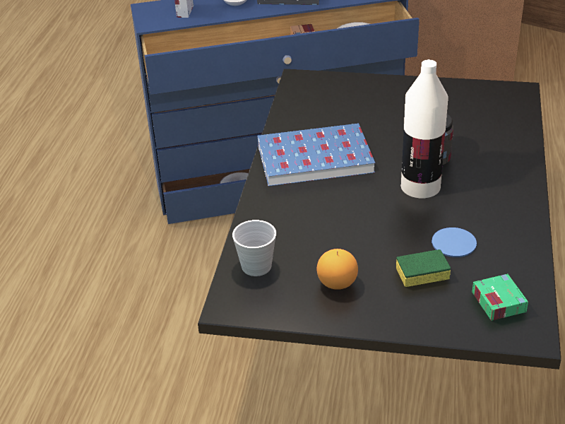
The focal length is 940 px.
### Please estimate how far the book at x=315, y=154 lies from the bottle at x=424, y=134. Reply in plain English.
0.30 m

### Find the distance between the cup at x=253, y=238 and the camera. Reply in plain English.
Depth: 1.91 m.

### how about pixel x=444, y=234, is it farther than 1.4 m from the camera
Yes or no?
Yes.

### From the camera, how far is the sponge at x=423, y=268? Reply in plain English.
It's roughly 1.84 m from the lens.

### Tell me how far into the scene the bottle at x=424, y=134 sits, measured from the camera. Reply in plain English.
Roughly 1.96 m from the viewpoint.

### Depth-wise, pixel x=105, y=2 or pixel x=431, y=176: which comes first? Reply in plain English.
Pretty sure it's pixel x=431, y=176.

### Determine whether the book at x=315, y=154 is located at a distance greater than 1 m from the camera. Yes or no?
Yes.

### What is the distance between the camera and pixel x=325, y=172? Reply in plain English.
About 2.12 m.

